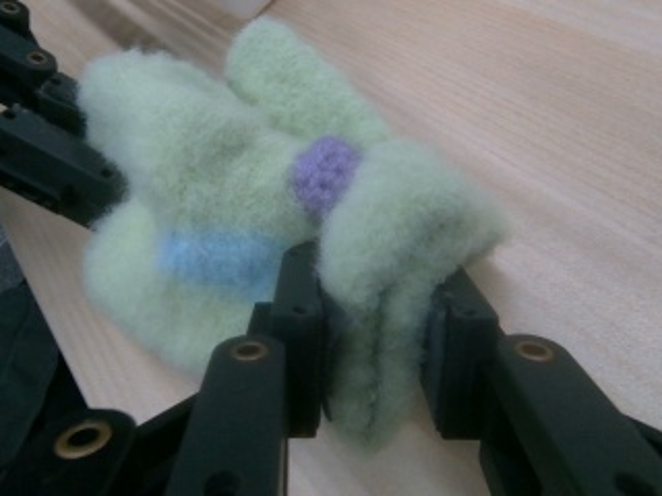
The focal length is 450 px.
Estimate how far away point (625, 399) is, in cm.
9.7
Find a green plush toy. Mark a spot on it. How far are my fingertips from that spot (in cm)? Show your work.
Where the fingertips would meet: at (357, 274), depth ~ 11.2 cm
Green plush toy: at (263, 160), depth ~ 8.7 cm
Ahead = object depth - fingertip depth = 8.7 - 11.2 = -2.5 cm
Right of the fingertips ~ -2.0 cm
Down from the fingertips ~ -2.3 cm
Distance = sqrt(ahead**2 + right**2 + down**2) = sqrt((-2.5)**2 + (-2.0)**2 + (-2.3)**2) = 3.9 cm
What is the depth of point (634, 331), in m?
0.101
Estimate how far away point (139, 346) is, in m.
0.148
